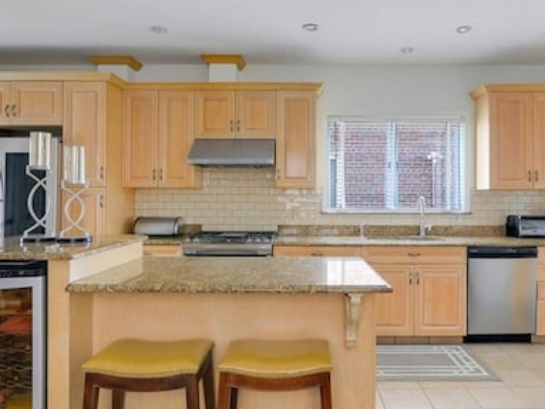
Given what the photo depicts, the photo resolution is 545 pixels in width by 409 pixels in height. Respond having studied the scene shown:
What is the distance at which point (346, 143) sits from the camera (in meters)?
4.67

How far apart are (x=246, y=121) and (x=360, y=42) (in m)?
1.24

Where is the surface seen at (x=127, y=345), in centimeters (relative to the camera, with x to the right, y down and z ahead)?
(-64, 62, 213)

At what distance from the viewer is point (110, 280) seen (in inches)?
84.9

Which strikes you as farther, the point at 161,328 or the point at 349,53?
the point at 349,53

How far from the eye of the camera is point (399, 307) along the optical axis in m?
3.95

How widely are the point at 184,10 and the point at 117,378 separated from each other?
2.52 m

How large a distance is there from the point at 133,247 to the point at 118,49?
2.23 m

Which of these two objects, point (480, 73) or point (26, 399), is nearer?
point (26, 399)

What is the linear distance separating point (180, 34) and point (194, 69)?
34.2 inches

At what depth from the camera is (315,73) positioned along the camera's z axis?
15.2ft

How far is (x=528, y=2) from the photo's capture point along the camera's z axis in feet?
9.79

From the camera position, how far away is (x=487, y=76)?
14.8 feet

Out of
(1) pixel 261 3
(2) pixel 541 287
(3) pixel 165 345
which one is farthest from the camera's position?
(2) pixel 541 287

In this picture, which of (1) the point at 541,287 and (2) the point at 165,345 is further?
(1) the point at 541,287

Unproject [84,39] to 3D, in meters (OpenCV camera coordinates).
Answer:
(-1.57, -1.39, 4.00)

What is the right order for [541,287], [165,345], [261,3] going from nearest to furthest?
[165,345] < [261,3] < [541,287]

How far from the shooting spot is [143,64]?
4702mm

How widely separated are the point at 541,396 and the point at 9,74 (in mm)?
4842

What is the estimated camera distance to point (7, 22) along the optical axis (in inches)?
144

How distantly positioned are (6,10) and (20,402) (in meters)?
2.68

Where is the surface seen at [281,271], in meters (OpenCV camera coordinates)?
(0.05, 0.33, 2.28)

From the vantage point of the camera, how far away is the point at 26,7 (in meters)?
3.36
